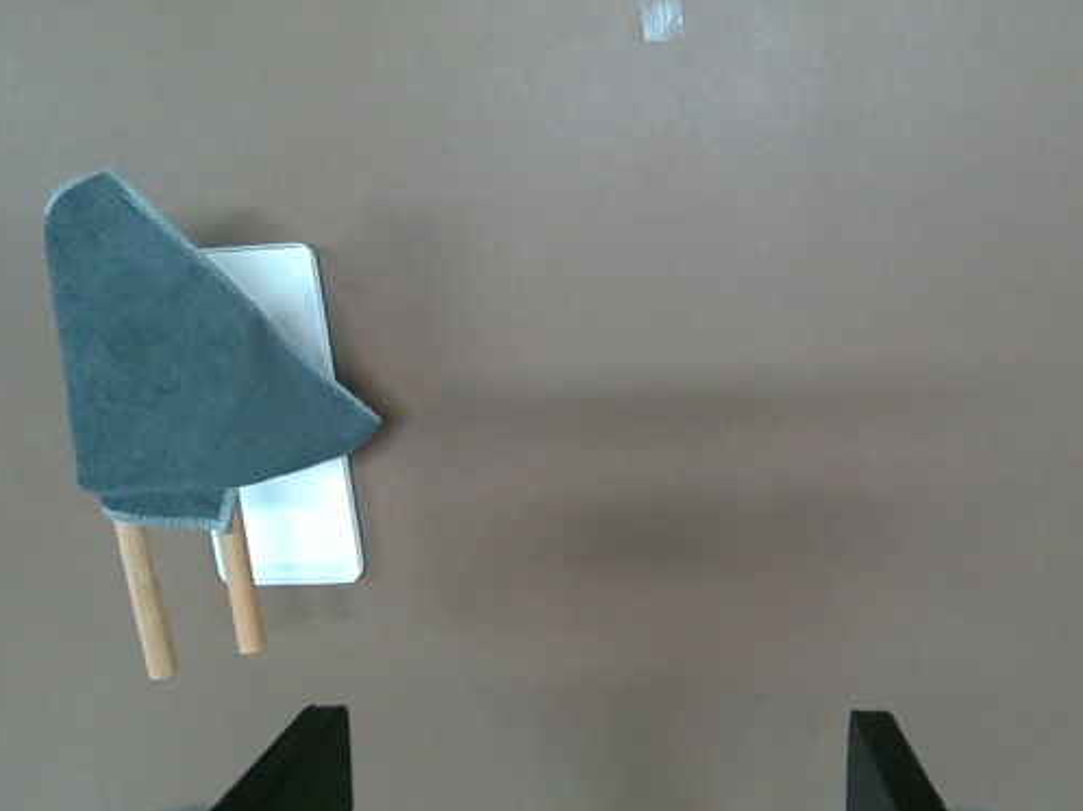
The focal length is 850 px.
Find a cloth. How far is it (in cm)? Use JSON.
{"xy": [194, 403], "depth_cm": 45.7}
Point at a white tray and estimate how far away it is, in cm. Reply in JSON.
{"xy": [299, 516], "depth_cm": 59.3}
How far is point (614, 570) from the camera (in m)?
0.590
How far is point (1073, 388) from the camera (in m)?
0.537
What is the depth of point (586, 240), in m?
0.537
